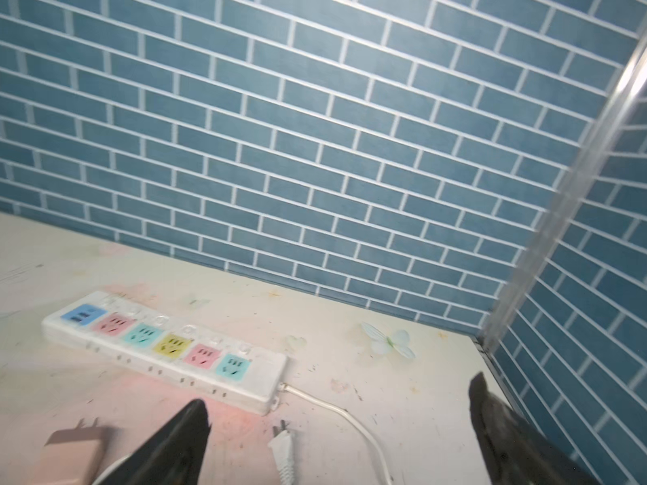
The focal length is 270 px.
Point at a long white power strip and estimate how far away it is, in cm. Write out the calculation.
Position in the image: (263, 378)
Edges: (59, 310), (277, 387)
Size in the image = sqrt((277 - 59)**2 + (387 - 310)**2) = 231 px
True size ~ 30.9 cm
Depth = focal length * true size / size in the image = 270 * 30.9 / 231 = 36.1 cm
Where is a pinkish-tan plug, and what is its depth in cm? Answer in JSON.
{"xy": [73, 453], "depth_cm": 24.5}
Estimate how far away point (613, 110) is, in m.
0.483
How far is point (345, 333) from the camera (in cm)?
53.3
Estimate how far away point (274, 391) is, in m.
0.351
